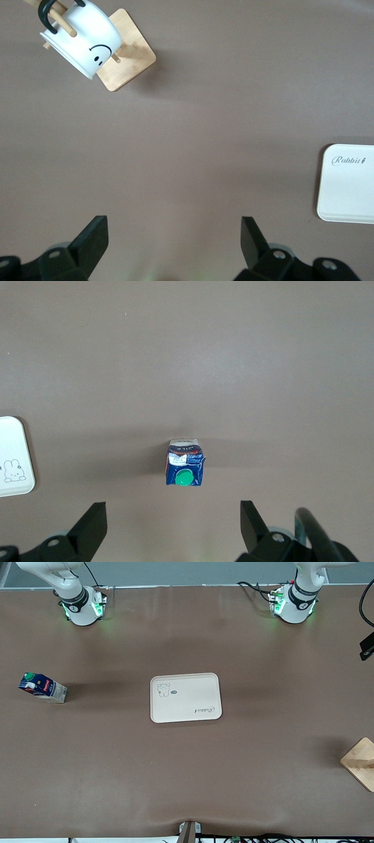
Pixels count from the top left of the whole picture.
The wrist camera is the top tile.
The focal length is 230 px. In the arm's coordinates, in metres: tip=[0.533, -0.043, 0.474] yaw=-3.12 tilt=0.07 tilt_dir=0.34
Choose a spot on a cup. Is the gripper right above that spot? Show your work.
Cup: at (88, 41)
Where the gripper would land: (196, 146)
Error right in the image ≈ -0.150 m
Error up in the image ≈ 0.197 m
Image right, in the arm's axes = (cos(yaw), sin(yaw)) = (cos(-3.12), sin(-3.12)) = (-1.000, -0.022)
Image up, in the arm's axes = (-sin(yaw), cos(yaw)) = (0.022, -1.000)
Move = error right × image right + error up × image up = -0.150 × (-1.000, -0.022) + 0.197 × (0.022, -1.000) = (0.154, -0.194) m
Target = tip + move = (0.533, -0.043) + (0.154, -0.194) = (0.687, -0.237) m
Length of the move = √(0.154² + (-0.194)²) = 0.248 m
Lined up (within 0.02 m)? 0.248 ≥ 0.02, so no
